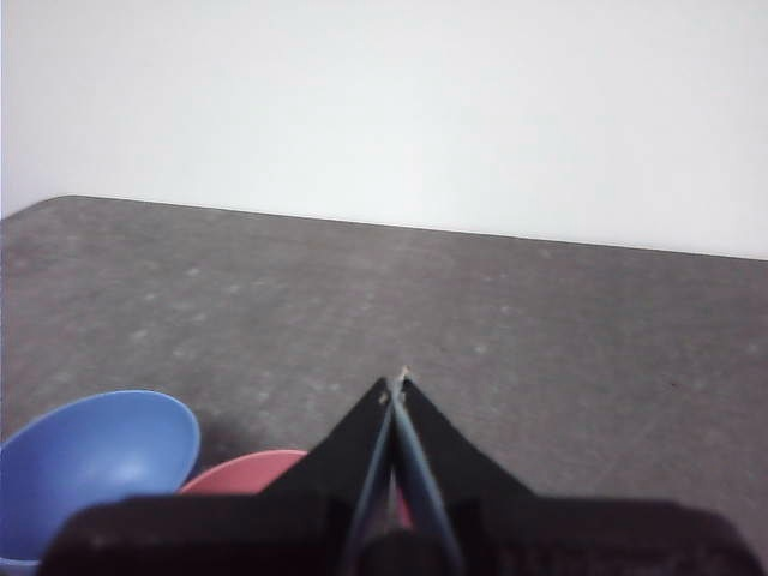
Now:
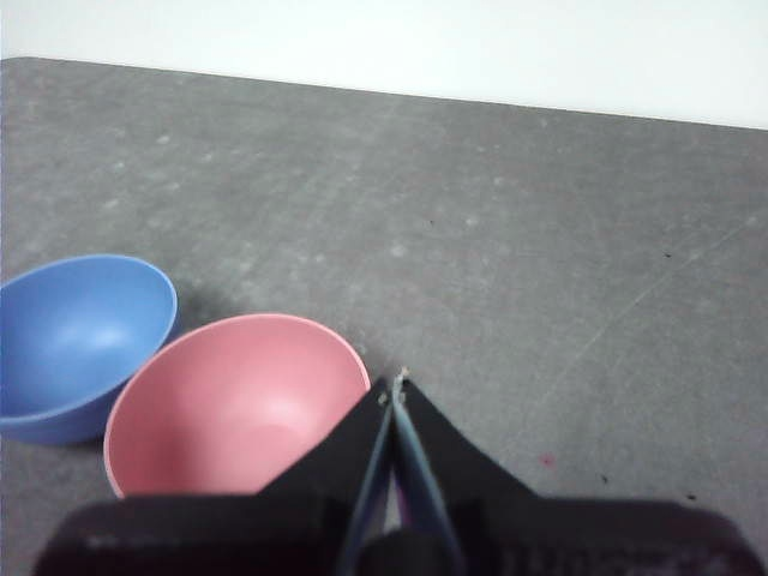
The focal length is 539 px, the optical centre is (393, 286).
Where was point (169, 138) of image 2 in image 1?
[198, 271]
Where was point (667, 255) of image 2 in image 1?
[672, 383]
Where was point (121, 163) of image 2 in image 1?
[152, 295]
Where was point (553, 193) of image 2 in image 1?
[558, 322]
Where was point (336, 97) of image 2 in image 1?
[353, 231]
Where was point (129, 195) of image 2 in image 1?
[157, 325]
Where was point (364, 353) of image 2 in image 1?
hidden
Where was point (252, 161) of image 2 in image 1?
[274, 291]
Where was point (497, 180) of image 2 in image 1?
[504, 309]
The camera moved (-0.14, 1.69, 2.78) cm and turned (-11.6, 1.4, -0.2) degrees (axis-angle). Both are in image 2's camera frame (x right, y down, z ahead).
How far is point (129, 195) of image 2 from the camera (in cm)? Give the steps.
Same point in image 1: (157, 325)
Lens distortion: small
Corrected for the turn = (157, 325) rotated by (11.6, -1.4, 0.2) degrees = (140, 214)
Shift in y = 214 - 195 = 19 px
Pixels from centre = 214 - 286 = -72 px
Depth = (focal length × move down - pixels from centre × move ahead) / shift = (539 × 1.69 - (-72) × 2.78) / 19 = (910.91 - (-200.16)) / 19 = 1111.07 / 19 = 58.5 cm
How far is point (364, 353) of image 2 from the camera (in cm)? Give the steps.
Same point in image 1: hidden, so can't triangulate
Depth by eye ≈ 43.0 cm
